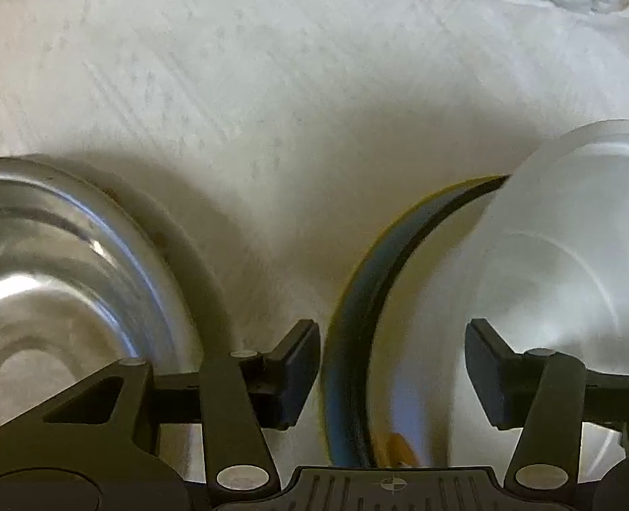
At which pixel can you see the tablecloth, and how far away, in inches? [228, 46], 10.0 inches
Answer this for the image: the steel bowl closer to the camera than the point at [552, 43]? yes
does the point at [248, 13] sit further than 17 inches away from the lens no
